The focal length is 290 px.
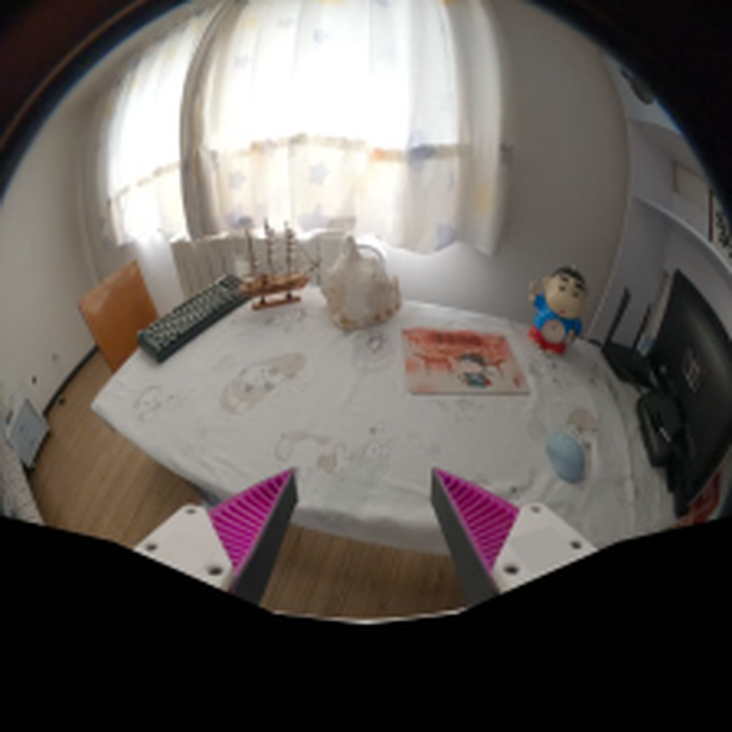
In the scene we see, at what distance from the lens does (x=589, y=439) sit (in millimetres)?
424

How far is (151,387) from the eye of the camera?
1.582ft

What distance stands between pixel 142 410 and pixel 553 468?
0.781 metres

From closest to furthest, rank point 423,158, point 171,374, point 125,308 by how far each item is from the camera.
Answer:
point 171,374 → point 423,158 → point 125,308

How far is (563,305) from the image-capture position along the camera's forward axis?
51.8 cm

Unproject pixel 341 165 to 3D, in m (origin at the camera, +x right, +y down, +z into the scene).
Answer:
(-0.079, -0.629, 0.737)

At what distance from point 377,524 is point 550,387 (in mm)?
464

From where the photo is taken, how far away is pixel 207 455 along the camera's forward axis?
392mm

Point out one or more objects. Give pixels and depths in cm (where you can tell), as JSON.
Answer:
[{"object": "small blue-and-white cartoon figurine", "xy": [560, 315], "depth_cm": 53.9}, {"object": "pale patterned cloth", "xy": [328, 410], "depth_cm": 47.9}, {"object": "wooden model sailing ship", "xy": [285, 256]}, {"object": "black computer keyboard", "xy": [191, 318], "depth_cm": 60.3}]

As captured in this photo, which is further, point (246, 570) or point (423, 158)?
point (423, 158)

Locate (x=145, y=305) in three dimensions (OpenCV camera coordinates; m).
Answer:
(-0.915, -0.245, 0.895)

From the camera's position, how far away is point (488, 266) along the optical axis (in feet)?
2.829

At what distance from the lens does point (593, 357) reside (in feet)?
2.010

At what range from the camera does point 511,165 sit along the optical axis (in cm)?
56.0

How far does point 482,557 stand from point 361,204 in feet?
2.930

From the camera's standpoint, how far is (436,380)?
541 mm

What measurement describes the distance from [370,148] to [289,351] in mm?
597
